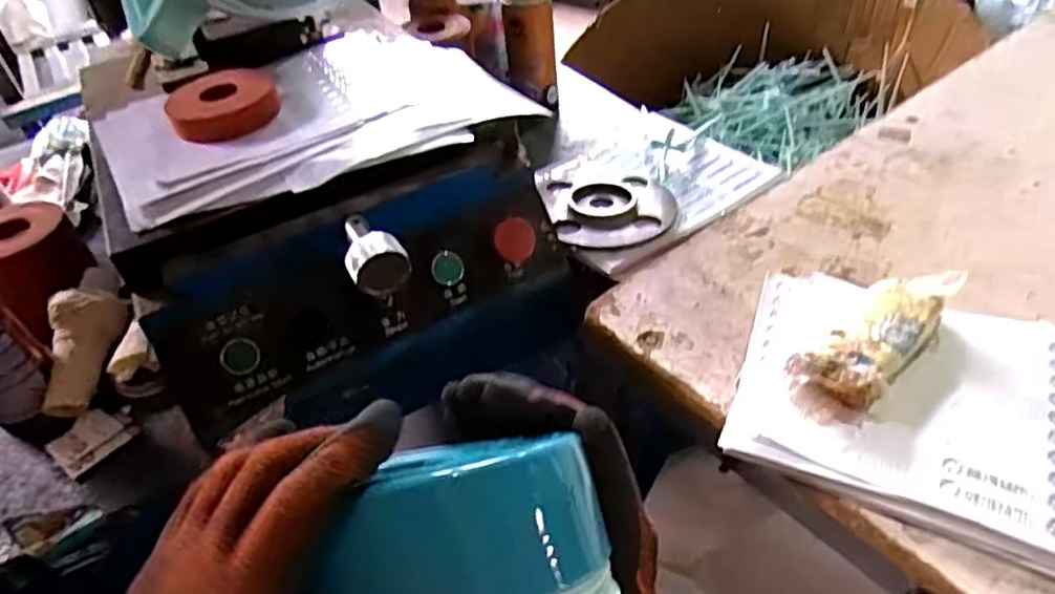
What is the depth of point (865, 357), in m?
0.494
